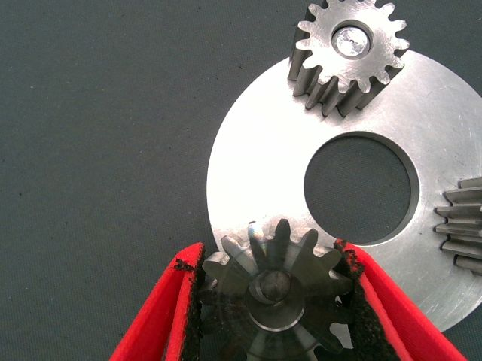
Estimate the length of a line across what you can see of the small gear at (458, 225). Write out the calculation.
Real size ≈ 3.3 cm
Edge pixels: (458, 189), (458, 265)
Size in pixels = 265 − 189 = 76 px
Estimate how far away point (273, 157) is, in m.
0.13
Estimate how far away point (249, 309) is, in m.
0.08
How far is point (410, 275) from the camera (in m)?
0.12
